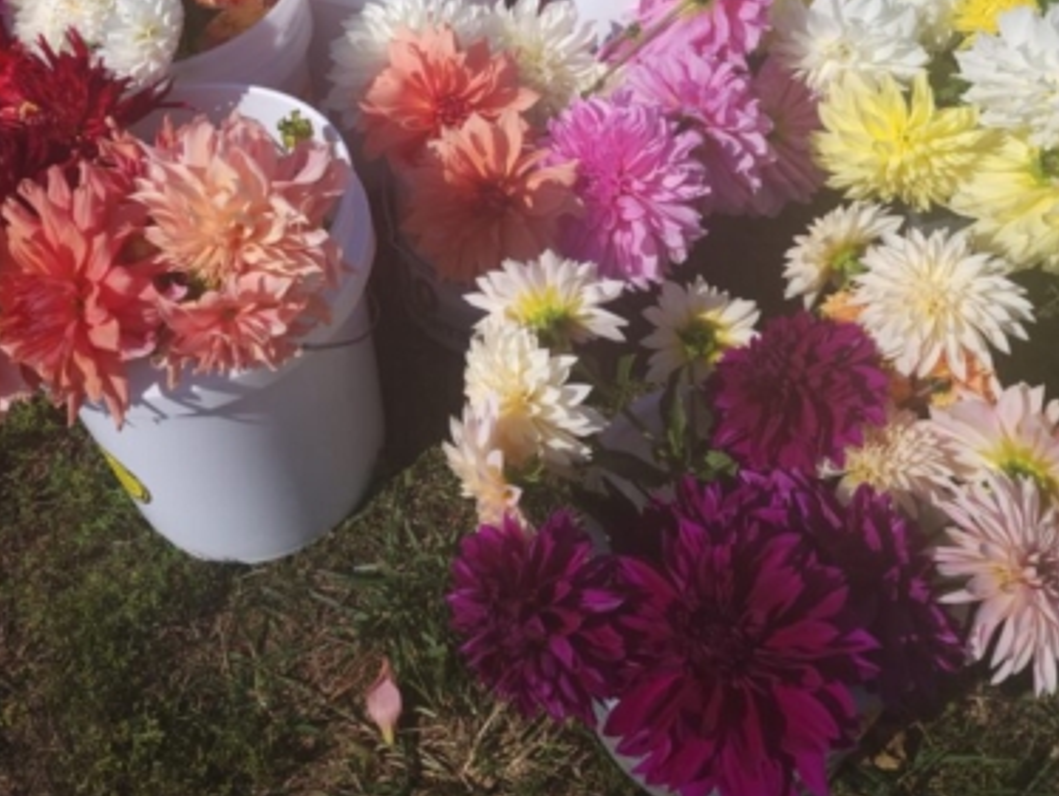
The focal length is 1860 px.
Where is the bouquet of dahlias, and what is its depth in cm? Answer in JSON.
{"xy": [579, 117], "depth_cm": 187.1}
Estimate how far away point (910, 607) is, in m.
1.54
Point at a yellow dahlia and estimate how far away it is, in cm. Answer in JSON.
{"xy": [896, 143], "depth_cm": 172.2}
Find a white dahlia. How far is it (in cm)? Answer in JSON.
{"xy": [938, 301], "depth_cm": 163.0}
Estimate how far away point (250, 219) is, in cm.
161.8
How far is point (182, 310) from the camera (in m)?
1.62
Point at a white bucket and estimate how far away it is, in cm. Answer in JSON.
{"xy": [261, 420], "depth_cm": 184.4}
